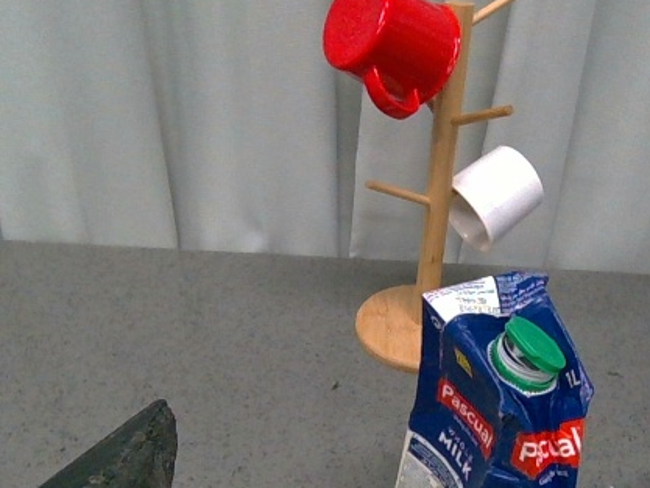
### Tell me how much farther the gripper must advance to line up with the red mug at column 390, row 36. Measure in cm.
The red mug at column 390, row 36: 34.4 cm.

